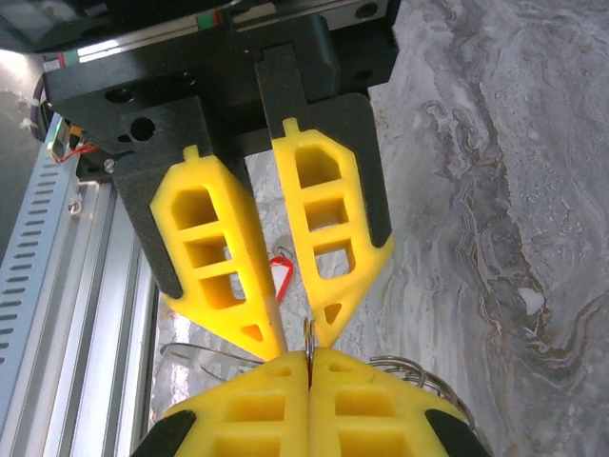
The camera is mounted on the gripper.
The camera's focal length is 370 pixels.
sideways move to the red tag at <282, 276>	Left: 0.8 inches
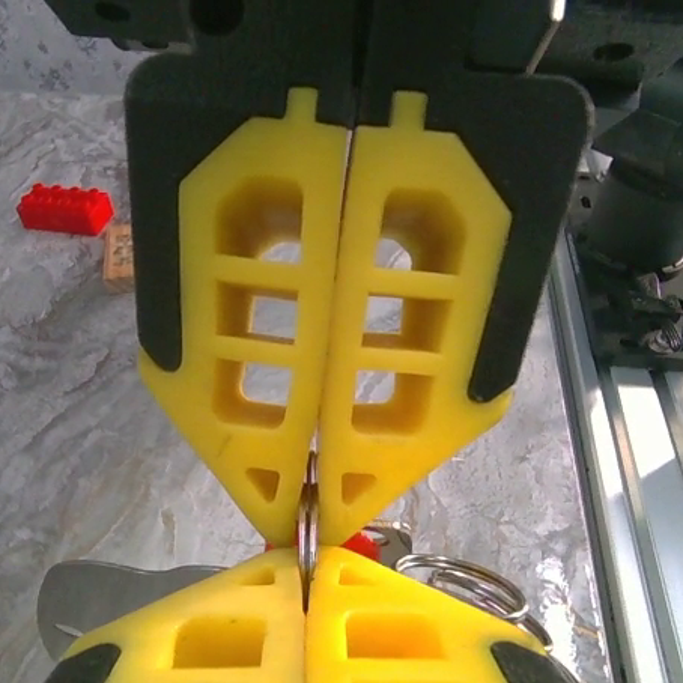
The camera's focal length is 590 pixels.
sideways move to the tan block at <118, 253>	Left: 5.0 inches
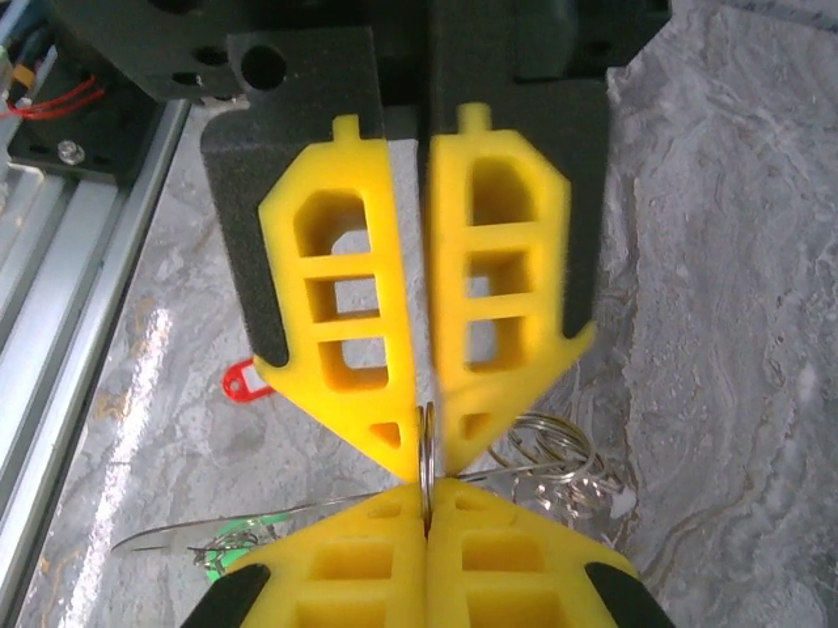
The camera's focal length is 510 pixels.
sideways move to the red tag at <242, 380>	Left: 3.8 inches
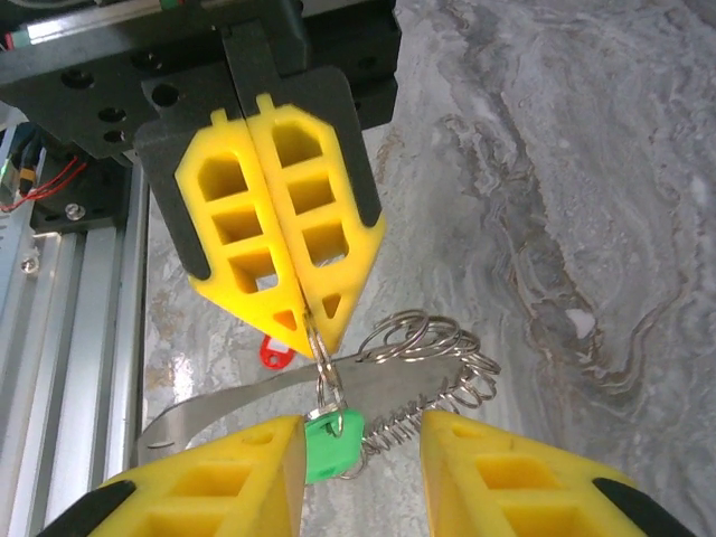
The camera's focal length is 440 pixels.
sideways move to the red tag at <273, 352>	Left: 2.2 inches
